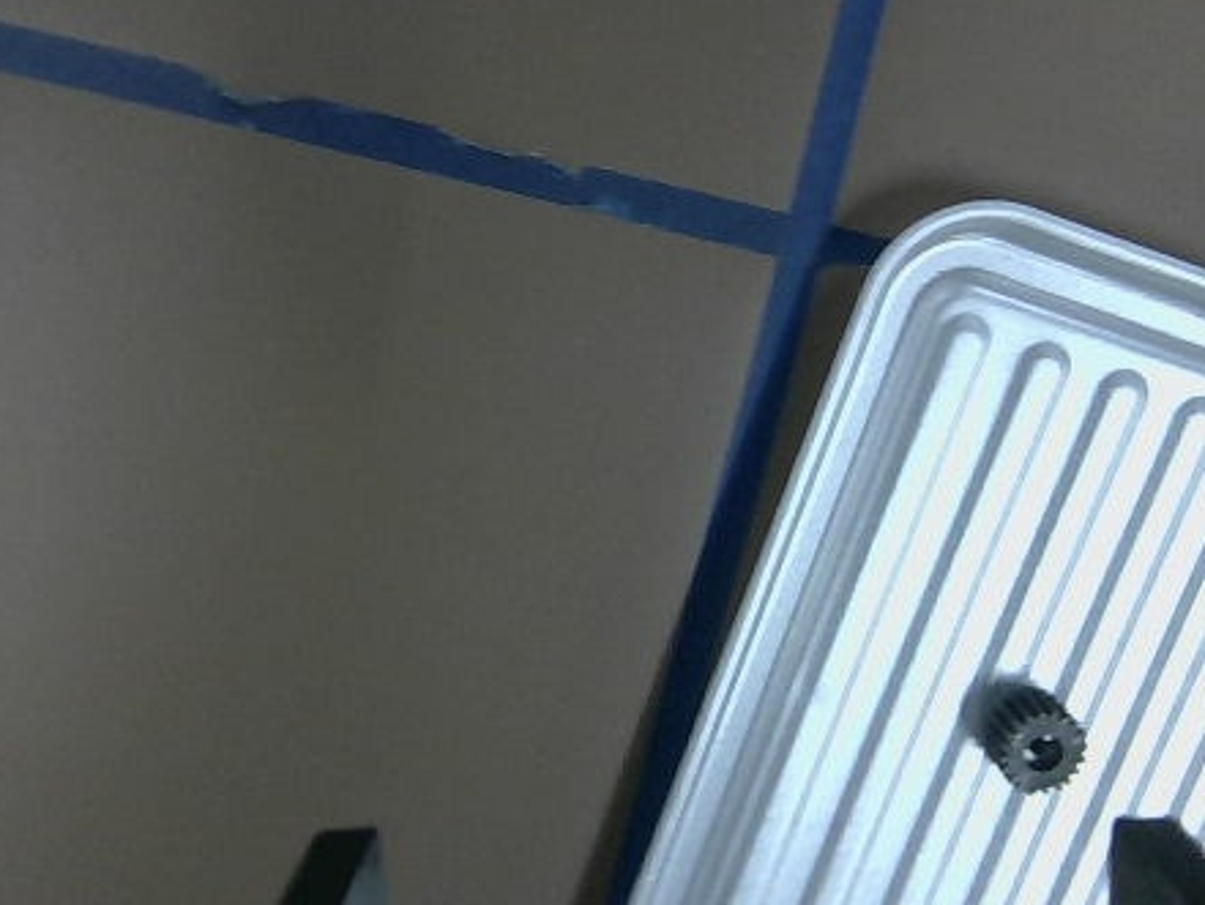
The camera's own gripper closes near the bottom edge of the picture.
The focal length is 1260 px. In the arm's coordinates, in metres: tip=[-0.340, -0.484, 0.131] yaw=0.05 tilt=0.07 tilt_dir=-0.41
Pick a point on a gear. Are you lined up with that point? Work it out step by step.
Gear: pixel (1031, 736)
Spot straight below the gripper: (662, 586)
Gap right in the picture ≈ 0.083 m
Gap up in the picture ≈ -0.036 m
Picture right, in the arm's axes = (cos(yaw), sin(yaw)) = (cos(0.05), sin(0.05)) = (0.999, 0.050)
Picture up, in the arm's axes = (-sin(yaw), cos(yaw)) = (-0.050, 0.999)
Move = gap right · picture right + gap up · picture up = 0.083 · (0.999, 0.050) + (-0.036) · (-0.050, 0.999) = (0.085, -0.032) m
Goal = tip + move = (-0.340, -0.484) + (0.085, -0.032) = (-0.255, -0.516) m
Length of the move = √(0.085² + (-0.032)²) = 0.091 m
Lined up (within 0.02 m)? 0.091 ≥ 0.02, so no
